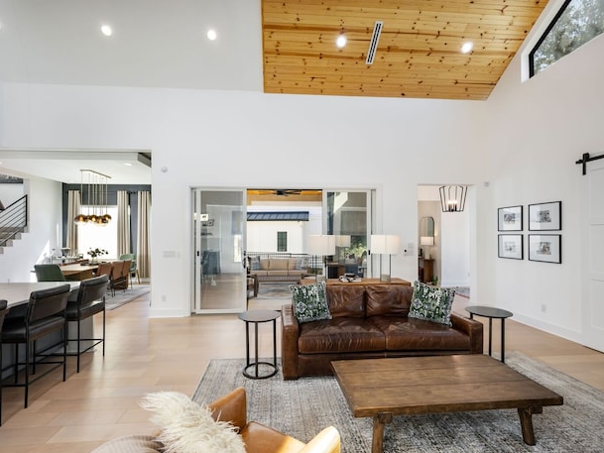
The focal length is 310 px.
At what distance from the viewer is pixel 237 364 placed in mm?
3351

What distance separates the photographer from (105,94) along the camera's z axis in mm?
5211

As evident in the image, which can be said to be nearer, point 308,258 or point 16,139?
point 16,139

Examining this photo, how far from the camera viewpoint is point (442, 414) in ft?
7.89

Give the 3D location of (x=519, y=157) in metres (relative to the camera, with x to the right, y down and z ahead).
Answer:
(3.59, -1.15, 5.18)

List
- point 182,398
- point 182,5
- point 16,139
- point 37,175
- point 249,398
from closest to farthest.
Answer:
1. point 182,398
2. point 249,398
3. point 182,5
4. point 16,139
5. point 37,175

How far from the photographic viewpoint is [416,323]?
3.30 m

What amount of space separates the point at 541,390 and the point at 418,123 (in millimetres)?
4790

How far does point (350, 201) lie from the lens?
583 centimetres

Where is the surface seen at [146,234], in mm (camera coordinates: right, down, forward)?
(-4768, 246, 9379)

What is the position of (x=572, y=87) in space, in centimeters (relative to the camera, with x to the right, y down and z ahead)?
(364, -186, 423)

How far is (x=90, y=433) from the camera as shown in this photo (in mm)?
2179

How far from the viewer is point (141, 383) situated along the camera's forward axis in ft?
9.65

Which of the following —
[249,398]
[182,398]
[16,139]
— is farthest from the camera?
[16,139]

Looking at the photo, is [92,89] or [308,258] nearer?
[92,89]

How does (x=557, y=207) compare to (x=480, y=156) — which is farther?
(x=480, y=156)

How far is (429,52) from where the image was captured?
16.4 feet

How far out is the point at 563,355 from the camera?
3.62 m

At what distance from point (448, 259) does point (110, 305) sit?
8265 millimetres

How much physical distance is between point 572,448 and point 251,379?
8.06ft

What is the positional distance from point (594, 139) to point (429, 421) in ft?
13.4

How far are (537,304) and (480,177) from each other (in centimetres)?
239

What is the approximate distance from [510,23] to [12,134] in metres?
8.07
